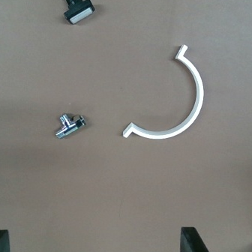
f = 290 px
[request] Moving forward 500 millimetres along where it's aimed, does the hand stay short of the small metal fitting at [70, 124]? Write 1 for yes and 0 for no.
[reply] 0
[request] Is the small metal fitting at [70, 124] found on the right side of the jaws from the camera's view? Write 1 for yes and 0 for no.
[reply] 0
